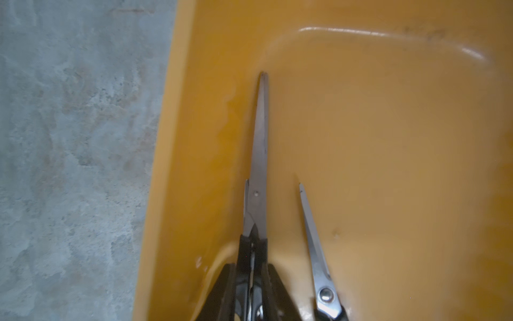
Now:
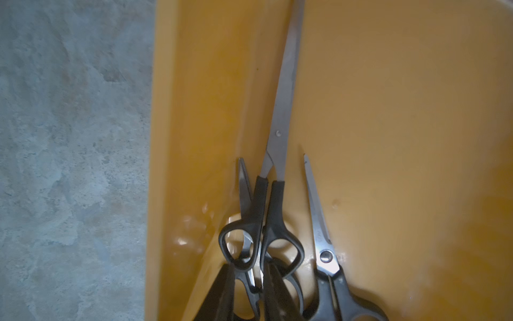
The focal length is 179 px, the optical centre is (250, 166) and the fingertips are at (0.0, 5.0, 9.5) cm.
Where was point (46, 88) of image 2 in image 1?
[29, 168]
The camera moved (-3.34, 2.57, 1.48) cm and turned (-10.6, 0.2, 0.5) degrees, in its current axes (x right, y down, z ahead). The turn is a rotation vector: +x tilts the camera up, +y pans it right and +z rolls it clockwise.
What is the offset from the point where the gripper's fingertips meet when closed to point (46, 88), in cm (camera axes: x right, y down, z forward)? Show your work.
Match in image 1: (29, 168)
Lens distortion: small, but non-square pixels can throw off triangulation
Depth ≈ 11.6 cm
Right of the camera ≈ -13.2 cm
Down from the camera ≈ -4.8 cm
From the fingertips = (right, down, depth) − fingertips = (-13.2, -4.8, 11.6) − (0.0, 5.0, 9.5) = (-13.2, -9.8, 2.1) cm
Would closing now pinch that exact spot? no
